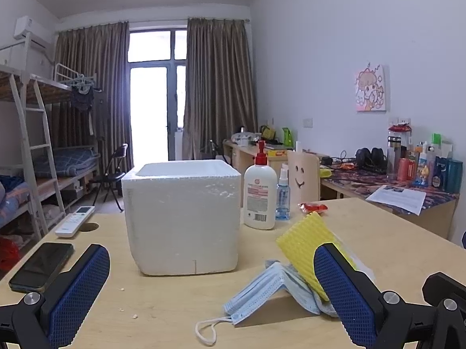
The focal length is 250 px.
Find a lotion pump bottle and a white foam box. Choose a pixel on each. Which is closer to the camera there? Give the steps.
Lotion pump bottle: at (260, 193), depth ≈ 52.3 cm
White foam box: at (183, 215), depth ≈ 34.6 cm
Comparison: 34.6 < 52.3
Closer to the camera: white foam box
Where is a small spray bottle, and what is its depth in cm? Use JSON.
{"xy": [283, 195], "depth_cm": 58.7}
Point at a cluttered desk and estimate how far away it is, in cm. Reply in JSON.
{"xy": [405, 183], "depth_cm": 86.9}
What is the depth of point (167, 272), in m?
0.361
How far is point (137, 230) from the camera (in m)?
0.341
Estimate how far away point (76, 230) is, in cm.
49.1
